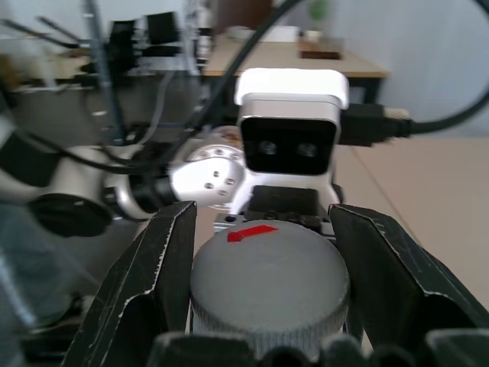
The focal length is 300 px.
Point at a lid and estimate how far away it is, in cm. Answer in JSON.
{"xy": [267, 287], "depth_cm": 8.2}
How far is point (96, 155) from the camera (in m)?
0.26
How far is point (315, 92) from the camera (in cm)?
13.0
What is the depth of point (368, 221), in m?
0.08
